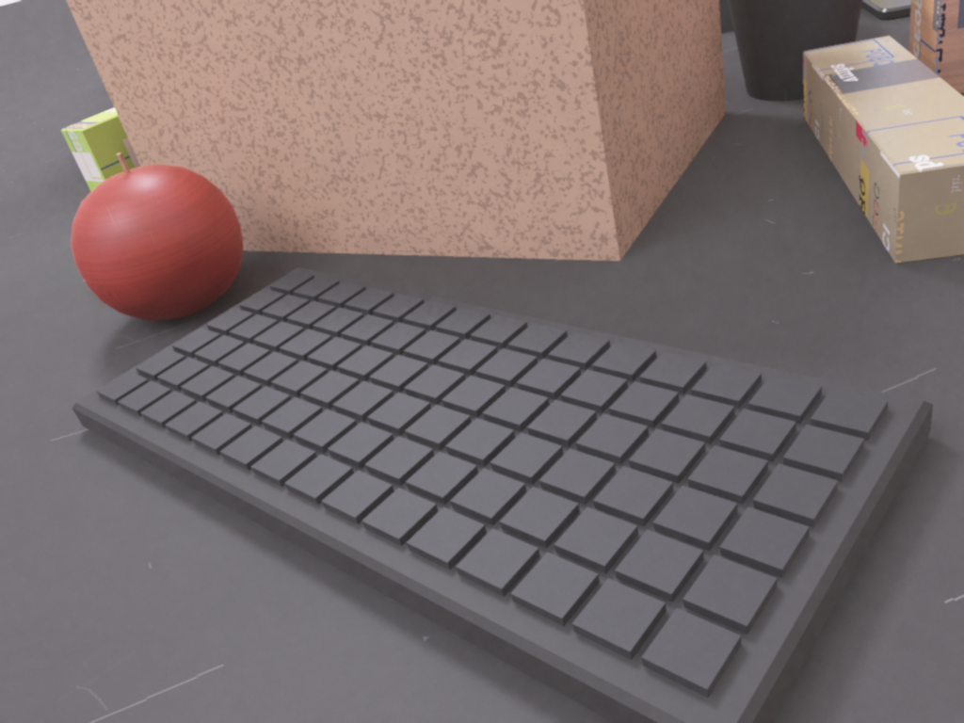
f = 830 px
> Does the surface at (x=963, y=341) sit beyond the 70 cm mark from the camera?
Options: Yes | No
No
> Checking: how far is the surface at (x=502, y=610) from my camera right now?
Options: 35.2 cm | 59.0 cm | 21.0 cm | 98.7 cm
21.0 cm
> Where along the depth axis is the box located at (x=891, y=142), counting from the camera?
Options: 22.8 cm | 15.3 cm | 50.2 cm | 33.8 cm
33.8 cm
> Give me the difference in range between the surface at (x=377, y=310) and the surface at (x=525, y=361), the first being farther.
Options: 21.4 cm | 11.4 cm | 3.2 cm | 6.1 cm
6.1 cm
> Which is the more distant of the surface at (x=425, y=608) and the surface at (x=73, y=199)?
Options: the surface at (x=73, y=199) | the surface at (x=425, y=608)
the surface at (x=73, y=199)
